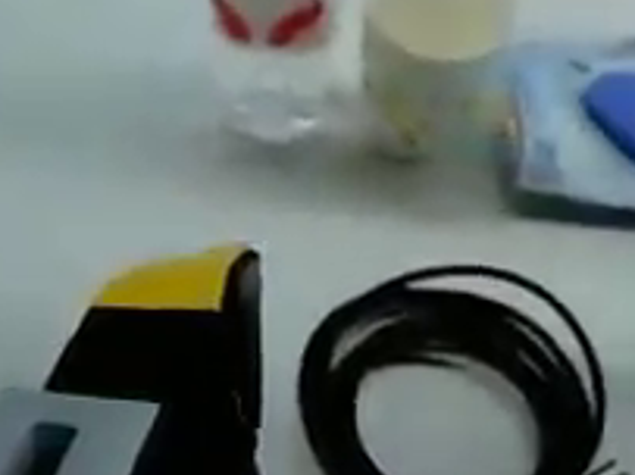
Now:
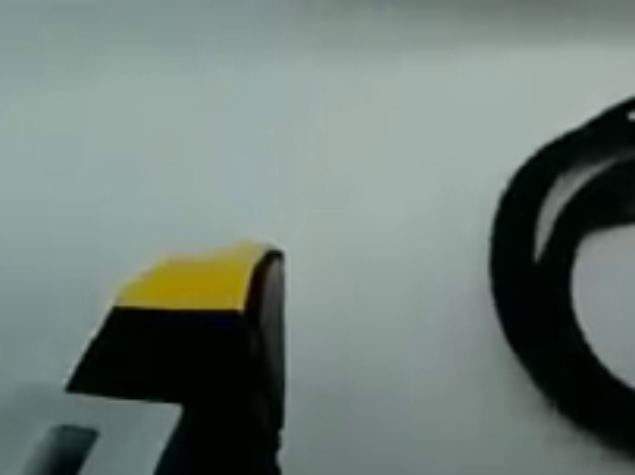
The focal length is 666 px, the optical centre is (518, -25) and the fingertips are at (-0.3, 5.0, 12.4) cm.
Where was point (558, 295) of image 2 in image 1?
[345, 407]
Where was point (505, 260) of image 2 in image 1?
[310, 378]
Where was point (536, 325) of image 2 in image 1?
[328, 429]
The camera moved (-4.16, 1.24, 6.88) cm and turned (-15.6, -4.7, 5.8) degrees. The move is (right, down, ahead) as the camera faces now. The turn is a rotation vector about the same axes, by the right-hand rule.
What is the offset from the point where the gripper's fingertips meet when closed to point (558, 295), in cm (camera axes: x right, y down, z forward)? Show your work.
In image 1: (345, 407)
Lens distortion: too large to triangulate
Depth by eye ~ 16.2 cm
Right of the camera ~ 1.1 cm
Down from the camera ~ 8.5 cm
Offset = (right, down, depth) - fingertips = (1.1, 8.5, 16.2) - (-0.3, 5.0, 12.4) = (1.4, 3.5, 3.8) cm
Between the fingers? no
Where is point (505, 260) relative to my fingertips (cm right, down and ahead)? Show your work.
In image 1: (310, 378)
Lens distortion: too large to triangulate
Depth by eye ~ 16.6 cm
Right of the camera ~ -0.4 cm
Down from the camera ~ 7.6 cm
Offset = (right, down, depth) - fingertips = (-0.4, 7.6, 16.6) - (-0.3, 5.0, 12.4) = (-0.1, 2.6, 4.2) cm
Between the fingers? no
